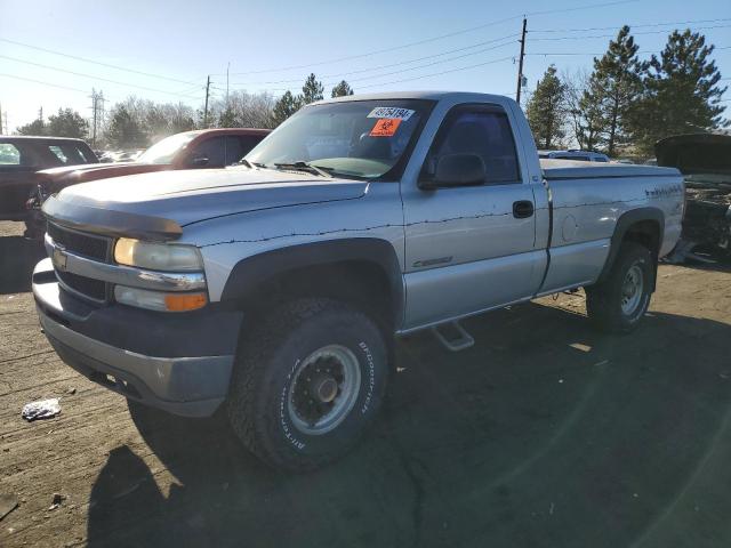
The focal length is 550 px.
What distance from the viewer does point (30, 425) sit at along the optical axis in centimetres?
330

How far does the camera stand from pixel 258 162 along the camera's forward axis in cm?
383

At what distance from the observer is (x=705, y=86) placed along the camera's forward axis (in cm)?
4191

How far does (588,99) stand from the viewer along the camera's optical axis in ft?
147

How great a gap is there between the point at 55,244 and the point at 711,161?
10.4 meters

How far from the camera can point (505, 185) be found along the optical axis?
3807 mm

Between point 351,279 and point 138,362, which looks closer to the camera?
point 138,362

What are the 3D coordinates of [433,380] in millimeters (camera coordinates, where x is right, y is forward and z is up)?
(509, 4141, -800)

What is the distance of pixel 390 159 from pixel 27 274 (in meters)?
6.12

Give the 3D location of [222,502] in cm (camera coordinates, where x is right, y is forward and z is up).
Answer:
(-68, 263, -109)

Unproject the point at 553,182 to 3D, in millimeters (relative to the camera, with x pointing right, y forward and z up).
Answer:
(1415, 4164, 693)

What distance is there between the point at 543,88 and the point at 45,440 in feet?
165

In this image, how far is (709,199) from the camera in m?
9.09

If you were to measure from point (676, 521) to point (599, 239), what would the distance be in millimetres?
2621

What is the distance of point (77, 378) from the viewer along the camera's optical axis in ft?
13.0

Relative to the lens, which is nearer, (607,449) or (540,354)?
(607,449)

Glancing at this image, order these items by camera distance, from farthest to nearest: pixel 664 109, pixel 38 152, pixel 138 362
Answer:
1. pixel 664 109
2. pixel 38 152
3. pixel 138 362

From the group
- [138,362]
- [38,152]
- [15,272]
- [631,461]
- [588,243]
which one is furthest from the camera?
[38,152]

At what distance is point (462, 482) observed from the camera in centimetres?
285

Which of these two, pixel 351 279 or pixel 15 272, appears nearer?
pixel 351 279

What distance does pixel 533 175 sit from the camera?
13.2 feet

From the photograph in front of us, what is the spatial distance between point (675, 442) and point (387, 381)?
1.77 metres

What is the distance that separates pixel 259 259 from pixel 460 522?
1516 mm
